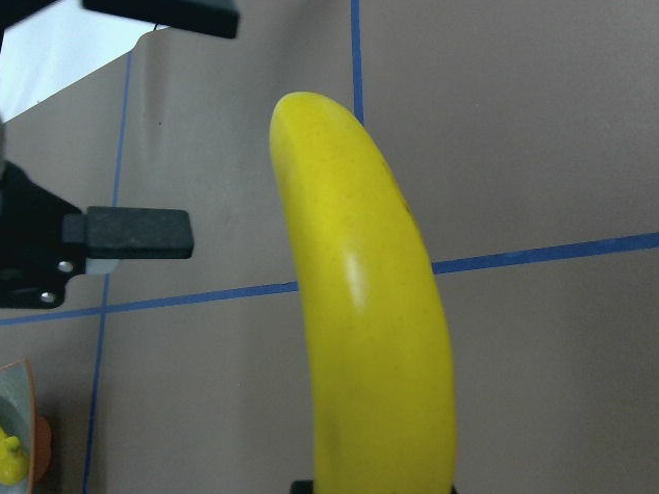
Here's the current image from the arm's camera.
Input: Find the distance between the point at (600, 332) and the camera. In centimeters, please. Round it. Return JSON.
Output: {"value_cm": 33}
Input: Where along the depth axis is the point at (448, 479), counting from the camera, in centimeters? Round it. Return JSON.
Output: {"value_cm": 10}
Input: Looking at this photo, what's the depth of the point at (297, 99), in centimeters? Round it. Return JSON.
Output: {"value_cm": 15}
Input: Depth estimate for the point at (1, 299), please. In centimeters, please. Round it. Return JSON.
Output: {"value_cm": 26}
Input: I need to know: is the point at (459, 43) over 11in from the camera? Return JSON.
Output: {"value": true}
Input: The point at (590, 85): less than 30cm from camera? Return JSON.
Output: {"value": false}
